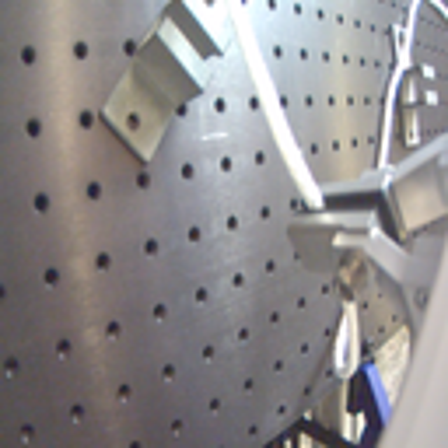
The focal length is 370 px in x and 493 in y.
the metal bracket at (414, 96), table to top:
3 cm
